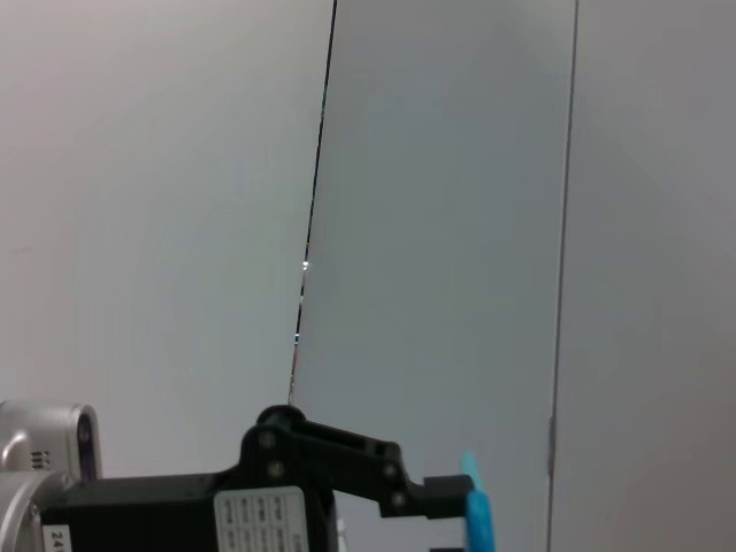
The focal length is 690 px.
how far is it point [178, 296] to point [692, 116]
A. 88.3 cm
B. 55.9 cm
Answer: B. 55.9 cm
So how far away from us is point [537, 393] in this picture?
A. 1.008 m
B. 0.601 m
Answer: B. 0.601 m
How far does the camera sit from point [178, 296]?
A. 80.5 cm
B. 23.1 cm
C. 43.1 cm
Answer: A. 80.5 cm
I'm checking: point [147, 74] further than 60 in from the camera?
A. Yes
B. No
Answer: B. No
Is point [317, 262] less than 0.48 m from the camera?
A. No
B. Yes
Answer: A. No
